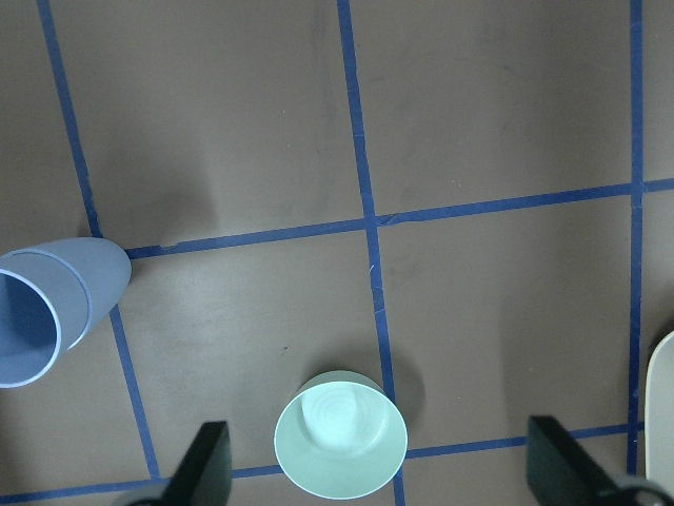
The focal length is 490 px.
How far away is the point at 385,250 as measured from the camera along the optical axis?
1.449 ft

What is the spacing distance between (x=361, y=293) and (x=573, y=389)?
0.230m

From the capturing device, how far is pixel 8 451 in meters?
0.489

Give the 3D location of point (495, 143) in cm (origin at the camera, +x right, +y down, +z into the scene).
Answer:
(13.1, -9.1, 42.0)

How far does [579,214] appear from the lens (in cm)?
43.5

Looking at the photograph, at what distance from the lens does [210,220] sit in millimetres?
435

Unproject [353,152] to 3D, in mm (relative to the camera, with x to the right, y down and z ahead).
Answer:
(9, -84, 422)

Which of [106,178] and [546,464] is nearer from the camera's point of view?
[546,464]

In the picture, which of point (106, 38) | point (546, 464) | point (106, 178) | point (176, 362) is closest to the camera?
point (546, 464)

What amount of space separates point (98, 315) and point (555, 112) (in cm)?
40.3

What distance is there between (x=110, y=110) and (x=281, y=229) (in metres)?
0.176

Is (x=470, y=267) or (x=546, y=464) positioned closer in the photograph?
(x=546, y=464)

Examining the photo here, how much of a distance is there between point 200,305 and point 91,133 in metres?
0.177

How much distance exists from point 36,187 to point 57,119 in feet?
0.208

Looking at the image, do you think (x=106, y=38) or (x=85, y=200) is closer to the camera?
(x=106, y=38)

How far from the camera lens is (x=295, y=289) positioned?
1.476 ft

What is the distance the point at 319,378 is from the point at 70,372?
24.3 cm

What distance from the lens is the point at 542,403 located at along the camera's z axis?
477mm

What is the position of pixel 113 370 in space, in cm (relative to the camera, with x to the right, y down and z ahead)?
(-22.2, 11.6, 46.8)

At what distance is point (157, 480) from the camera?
19.52 inches

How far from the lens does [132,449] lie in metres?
0.488

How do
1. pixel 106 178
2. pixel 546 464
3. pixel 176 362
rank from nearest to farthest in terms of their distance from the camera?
pixel 546 464 → pixel 106 178 → pixel 176 362

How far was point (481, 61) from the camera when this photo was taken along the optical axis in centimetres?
40.5
